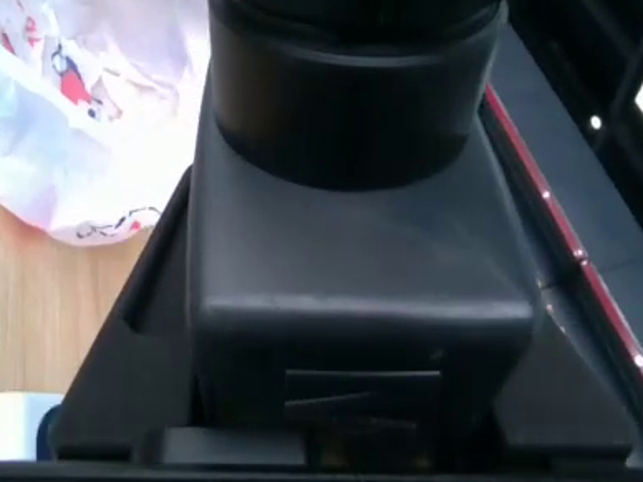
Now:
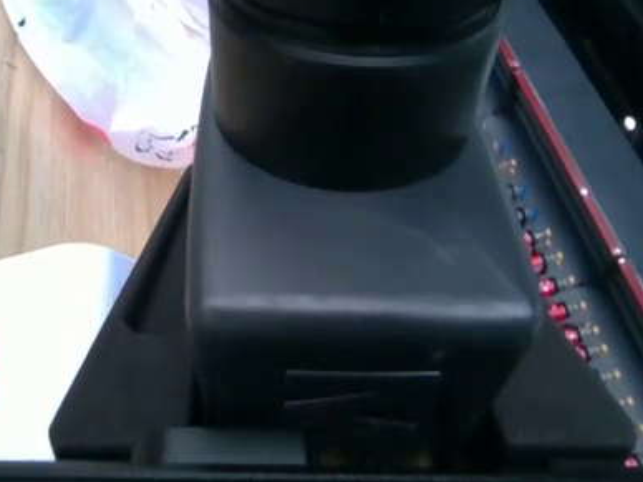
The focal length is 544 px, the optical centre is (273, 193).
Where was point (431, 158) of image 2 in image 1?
on the gripper
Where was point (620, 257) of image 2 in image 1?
[582, 259]
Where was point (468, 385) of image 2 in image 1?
on the gripper
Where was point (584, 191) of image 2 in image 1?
[546, 194]
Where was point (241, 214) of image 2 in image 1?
on the gripper
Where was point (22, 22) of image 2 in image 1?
out of view
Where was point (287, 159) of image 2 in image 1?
on the gripper
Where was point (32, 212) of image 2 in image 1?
out of view
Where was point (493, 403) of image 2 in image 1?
on the gripper
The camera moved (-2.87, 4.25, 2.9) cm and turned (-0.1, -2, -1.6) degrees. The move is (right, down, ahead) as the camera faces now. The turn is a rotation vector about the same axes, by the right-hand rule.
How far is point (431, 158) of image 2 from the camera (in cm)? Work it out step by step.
Match in image 1: it moves with the camera, so can't triangulate
Depth: about 7.0 cm
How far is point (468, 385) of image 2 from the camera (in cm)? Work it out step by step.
Match in image 1: it moves with the camera, so can't triangulate
Depth: about 6.5 cm
